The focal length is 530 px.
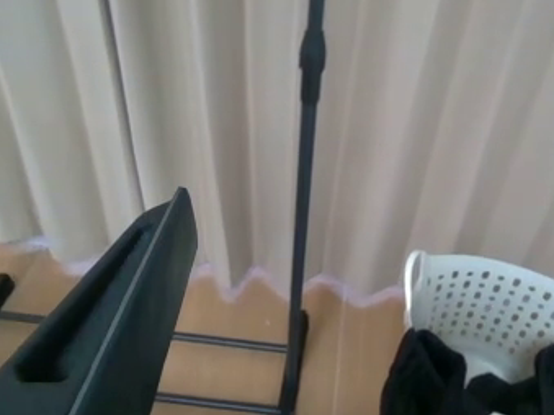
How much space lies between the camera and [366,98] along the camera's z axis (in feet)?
3.477

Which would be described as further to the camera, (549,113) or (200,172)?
(200,172)

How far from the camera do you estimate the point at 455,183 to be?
1.116 metres

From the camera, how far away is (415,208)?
1199mm

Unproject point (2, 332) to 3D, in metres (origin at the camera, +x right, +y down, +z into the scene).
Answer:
(-0.634, 0.295, 1.319)

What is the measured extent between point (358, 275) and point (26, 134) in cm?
81.2

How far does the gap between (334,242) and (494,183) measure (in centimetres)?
43.1

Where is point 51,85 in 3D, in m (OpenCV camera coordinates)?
(-0.449, -0.245, 1.161)

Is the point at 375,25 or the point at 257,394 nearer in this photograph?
the point at 375,25

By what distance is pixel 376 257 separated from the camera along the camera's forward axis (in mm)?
1291

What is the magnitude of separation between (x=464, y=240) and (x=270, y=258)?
19.36 inches

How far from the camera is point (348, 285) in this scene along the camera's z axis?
1.400 metres

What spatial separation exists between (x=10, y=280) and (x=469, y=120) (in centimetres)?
118.0

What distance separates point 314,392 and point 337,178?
49.4 centimetres

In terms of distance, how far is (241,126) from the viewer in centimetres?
113.6

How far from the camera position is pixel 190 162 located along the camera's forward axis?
1203 millimetres

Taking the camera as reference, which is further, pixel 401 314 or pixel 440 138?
pixel 401 314

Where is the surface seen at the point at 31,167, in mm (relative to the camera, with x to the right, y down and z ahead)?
(-533, -86, 1261)

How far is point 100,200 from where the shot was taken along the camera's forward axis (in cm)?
138.2

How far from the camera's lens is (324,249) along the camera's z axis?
1.379 metres

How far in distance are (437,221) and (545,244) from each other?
267 mm
